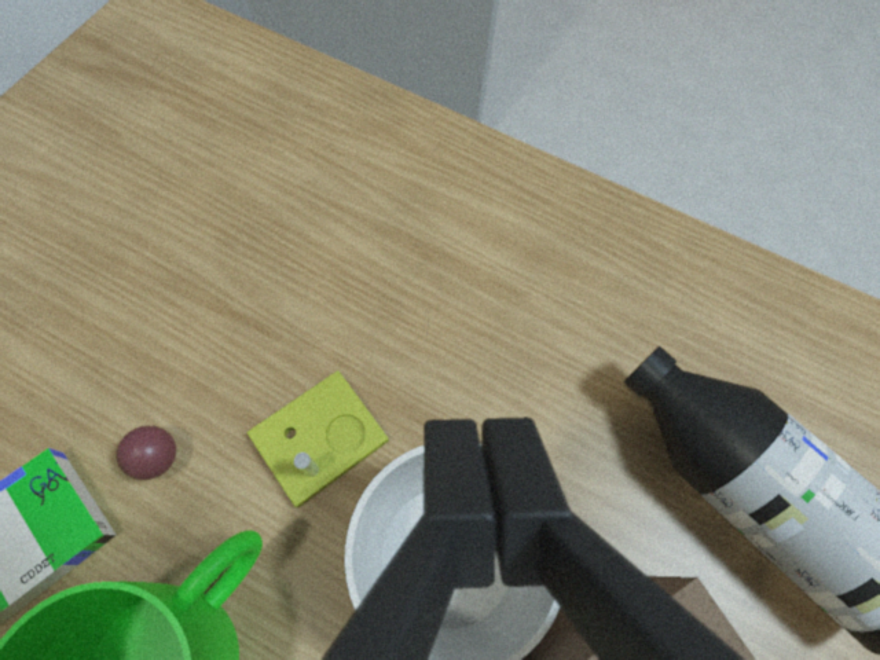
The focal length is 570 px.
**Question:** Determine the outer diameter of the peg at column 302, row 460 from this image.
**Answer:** 0.8 centimeters

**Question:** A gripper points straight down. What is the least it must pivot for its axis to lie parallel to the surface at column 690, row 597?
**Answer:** 90°

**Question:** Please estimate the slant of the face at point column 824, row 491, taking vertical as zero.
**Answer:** 84°

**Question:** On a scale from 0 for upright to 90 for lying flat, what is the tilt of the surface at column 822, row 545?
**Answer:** 49°

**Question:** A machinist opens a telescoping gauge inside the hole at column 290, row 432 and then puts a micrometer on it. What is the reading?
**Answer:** 0.7 centimeters

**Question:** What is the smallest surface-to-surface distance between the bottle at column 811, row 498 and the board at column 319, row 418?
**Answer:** 14.3 centimeters

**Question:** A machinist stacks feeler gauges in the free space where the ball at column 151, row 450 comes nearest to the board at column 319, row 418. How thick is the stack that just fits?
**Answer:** 3.9 centimeters

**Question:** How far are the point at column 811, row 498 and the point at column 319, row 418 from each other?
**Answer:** 26.3 centimeters

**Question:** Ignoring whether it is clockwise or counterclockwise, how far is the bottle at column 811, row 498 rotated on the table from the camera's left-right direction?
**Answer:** 46°

